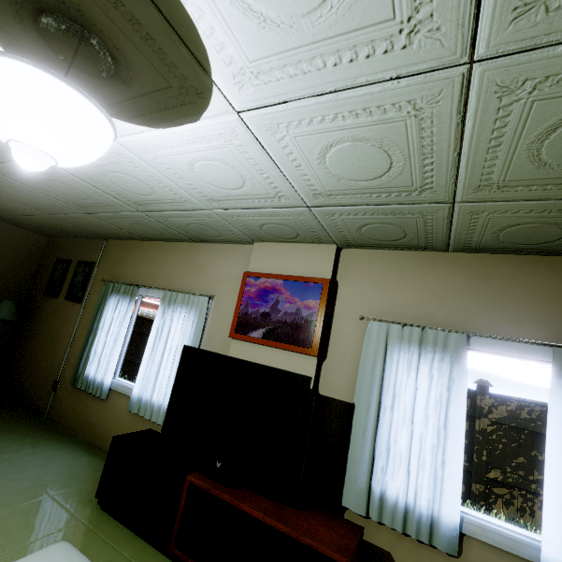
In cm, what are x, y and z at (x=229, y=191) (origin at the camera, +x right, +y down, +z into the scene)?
(-40, -71, 235)

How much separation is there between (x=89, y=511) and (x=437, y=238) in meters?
3.78

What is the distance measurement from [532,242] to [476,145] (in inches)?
50.4

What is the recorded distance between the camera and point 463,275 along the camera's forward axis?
2.56 m

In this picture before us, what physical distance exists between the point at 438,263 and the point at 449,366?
89 cm

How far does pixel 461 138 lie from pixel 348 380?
2092 millimetres

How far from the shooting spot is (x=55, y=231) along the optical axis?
521cm

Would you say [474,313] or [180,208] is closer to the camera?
[474,313]

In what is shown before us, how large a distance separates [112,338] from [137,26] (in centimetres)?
399

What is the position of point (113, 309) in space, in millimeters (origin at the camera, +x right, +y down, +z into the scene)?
(-2412, 415, 4352)

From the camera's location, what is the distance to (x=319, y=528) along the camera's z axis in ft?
6.64

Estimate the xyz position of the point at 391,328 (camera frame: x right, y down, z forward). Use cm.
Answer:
(98, 42, 266)

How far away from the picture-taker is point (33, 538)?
7.43 feet

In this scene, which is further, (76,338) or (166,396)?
(76,338)

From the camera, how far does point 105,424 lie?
12.9 feet

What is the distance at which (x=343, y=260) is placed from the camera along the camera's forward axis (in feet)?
10.1

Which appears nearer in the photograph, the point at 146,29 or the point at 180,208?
the point at 146,29

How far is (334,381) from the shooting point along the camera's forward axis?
2.80 m

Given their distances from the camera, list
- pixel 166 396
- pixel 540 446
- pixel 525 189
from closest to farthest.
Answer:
pixel 525 189, pixel 166 396, pixel 540 446

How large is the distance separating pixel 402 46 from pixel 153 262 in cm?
407

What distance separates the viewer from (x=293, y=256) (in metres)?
3.22

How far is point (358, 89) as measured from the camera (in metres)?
1.21

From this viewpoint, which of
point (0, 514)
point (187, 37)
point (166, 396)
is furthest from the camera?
point (166, 396)
